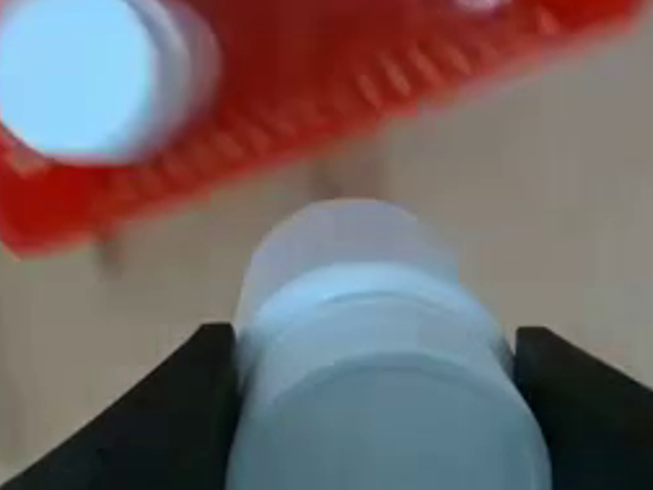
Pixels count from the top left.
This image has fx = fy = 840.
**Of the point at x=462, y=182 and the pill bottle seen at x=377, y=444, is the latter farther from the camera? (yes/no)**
no

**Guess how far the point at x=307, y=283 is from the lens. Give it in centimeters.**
around 11.4 centimeters

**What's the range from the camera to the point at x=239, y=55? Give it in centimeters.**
around 23.8 centimeters

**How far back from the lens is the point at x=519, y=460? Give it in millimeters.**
around 96 millimeters

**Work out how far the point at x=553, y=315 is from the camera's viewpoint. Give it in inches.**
around 9.9 inches

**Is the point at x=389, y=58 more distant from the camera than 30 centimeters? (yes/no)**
no

